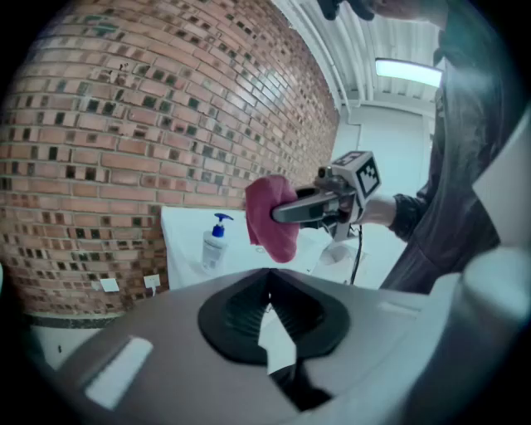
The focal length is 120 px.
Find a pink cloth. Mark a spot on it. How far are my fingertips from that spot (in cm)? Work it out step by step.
Where the fingertips would meet: at (275, 268), depth ≈ 11.0 cm
Pink cloth: at (268, 192), depth ≈ 18.2 cm
Ahead = object depth − fingertip depth = 18.2 − 11.0 = 7.2 cm
Right of the fingertips ≈ -0.6 cm
Down from the fingertips ≈ -7.9 cm
Total distance = √(ahead² + right² + down²) = √(7.2² + (-0.6)² + (-7.9)²) = 10.7 cm
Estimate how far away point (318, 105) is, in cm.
108.2
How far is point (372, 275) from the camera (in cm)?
133.8
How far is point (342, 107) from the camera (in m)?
1.642
